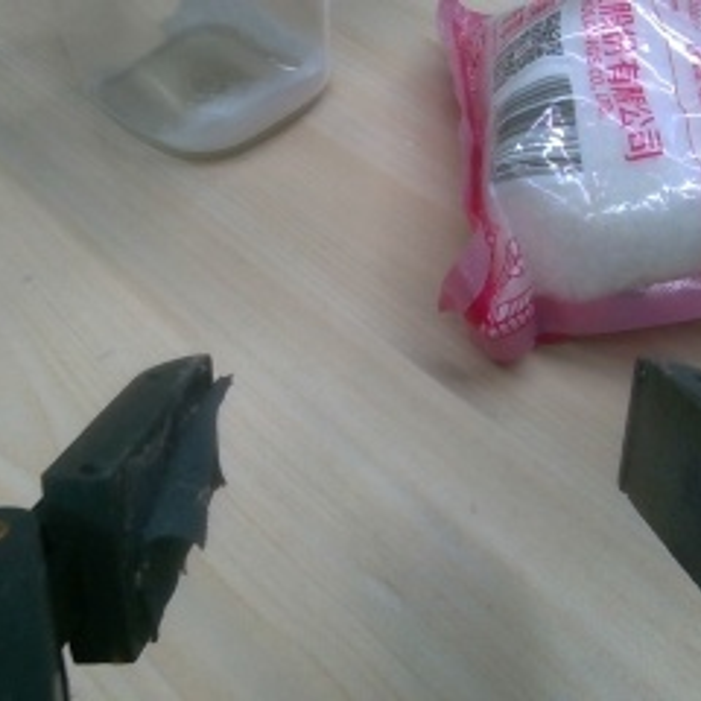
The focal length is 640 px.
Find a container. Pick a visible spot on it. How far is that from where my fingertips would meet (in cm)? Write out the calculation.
Where the fingertips would meet: pixel (411, 387), depth ≈ 11.2 cm
Container: pixel (200, 68), depth ≈ 23.2 cm
Forward = object depth − fingertip depth = 23.2 − 11.2 = 12.0 cm
Right of the fingertips ≈ -6.8 cm
Down from the fingertips ≈ -11.0 cm
Straight-line distance = √(forward² + right² + down²) = √(12.0² + (-6.8)² + (-11.0)²) = 17.6 cm
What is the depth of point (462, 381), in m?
0.16
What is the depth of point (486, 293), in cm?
14.6
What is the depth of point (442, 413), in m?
0.16
